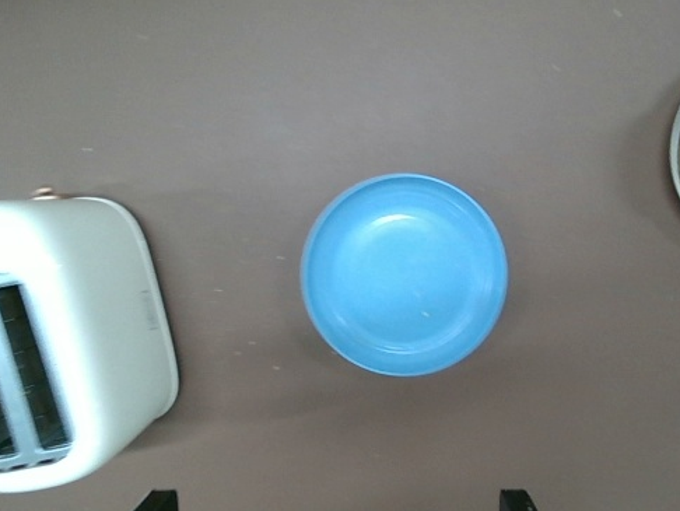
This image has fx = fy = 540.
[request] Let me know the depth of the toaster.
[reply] Approximately 395 millimeters
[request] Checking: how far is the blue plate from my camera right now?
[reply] Approximately 544 millimeters
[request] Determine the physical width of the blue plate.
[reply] Approximately 201 millimeters
